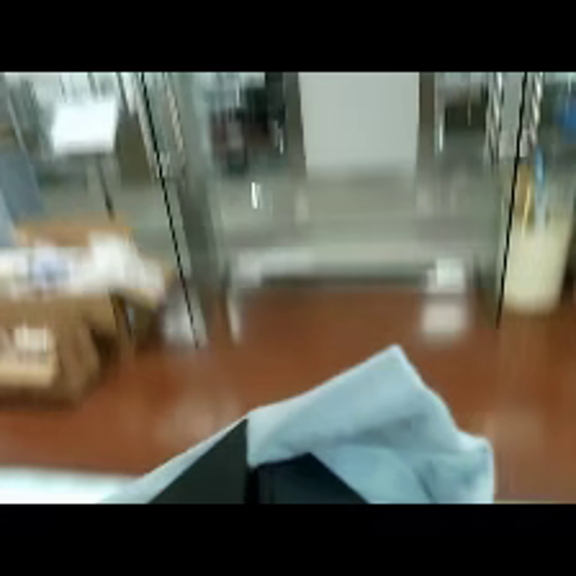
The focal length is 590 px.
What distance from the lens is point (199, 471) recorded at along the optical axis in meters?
0.15
